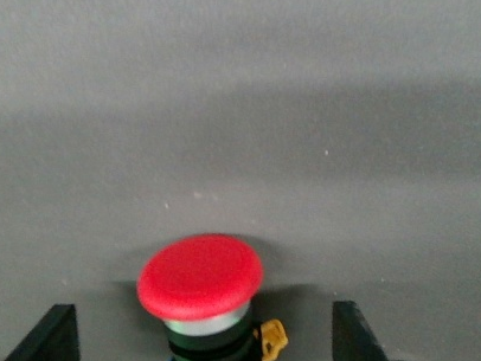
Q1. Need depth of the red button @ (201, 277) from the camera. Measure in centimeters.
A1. Around 14cm

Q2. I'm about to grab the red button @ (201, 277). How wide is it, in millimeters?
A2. Around 39mm

